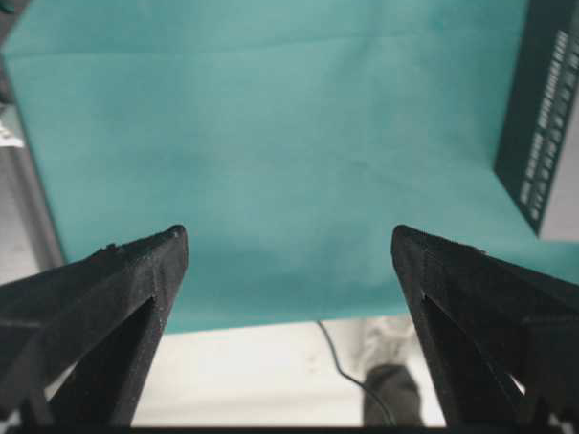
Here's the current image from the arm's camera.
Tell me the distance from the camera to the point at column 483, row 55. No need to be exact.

395 millimetres

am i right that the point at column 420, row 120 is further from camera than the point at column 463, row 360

yes

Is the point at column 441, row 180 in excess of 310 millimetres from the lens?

yes

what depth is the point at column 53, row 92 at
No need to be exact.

392 millimetres

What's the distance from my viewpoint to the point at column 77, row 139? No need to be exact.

412 millimetres

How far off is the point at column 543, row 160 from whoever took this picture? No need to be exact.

352 millimetres

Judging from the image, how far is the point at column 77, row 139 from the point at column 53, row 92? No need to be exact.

35 millimetres

